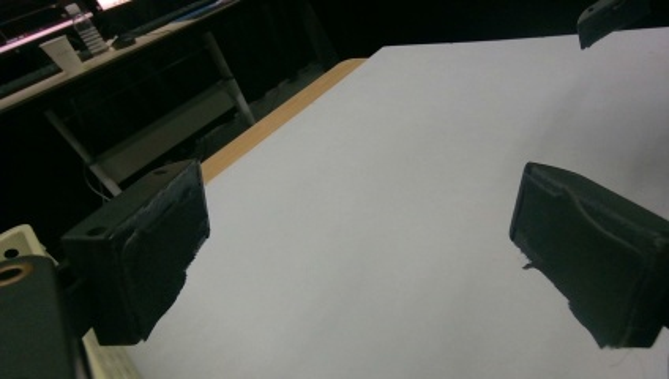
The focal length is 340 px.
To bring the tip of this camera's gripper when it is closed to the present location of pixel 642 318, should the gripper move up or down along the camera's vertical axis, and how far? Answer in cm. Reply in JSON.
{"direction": "down", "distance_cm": 2.7}

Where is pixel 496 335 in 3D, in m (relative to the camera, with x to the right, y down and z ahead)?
(0.089, 0.081, 0.188)

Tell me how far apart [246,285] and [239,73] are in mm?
2217

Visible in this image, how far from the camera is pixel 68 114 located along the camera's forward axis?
1420 mm

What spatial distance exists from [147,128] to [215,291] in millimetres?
1617

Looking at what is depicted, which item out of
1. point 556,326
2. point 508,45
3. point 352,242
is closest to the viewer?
point 556,326

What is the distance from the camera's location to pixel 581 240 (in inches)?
2.75

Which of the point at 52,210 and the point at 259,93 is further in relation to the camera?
the point at 259,93

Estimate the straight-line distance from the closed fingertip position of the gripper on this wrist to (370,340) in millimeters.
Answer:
139

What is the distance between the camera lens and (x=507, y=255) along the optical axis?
22.5cm

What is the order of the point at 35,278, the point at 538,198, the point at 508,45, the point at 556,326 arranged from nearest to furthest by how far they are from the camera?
the point at 35,278 → the point at 538,198 → the point at 556,326 → the point at 508,45

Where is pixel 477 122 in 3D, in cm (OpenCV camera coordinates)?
(14.6, -6.9, 35.0)

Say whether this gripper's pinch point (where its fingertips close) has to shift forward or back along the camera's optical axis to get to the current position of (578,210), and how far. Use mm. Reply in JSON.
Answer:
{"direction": "back", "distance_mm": 37}

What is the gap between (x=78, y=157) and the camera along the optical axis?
56.83 inches

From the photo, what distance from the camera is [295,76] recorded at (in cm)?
253.3

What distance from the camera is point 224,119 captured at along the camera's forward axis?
224.5cm

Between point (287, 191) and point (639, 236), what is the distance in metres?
0.312

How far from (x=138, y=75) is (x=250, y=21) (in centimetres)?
82.6

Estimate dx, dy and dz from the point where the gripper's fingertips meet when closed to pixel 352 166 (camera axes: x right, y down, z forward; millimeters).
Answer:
(14, -19, 247)

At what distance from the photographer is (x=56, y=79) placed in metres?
1.011

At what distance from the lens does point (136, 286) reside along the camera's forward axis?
64mm

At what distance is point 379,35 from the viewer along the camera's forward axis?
1.187 m

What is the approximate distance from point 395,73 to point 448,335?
0.404m

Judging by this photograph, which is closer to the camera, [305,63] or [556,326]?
[556,326]

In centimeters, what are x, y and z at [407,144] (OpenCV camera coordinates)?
(7.6, -4.7, 35.6)

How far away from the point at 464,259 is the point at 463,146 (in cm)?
13.5
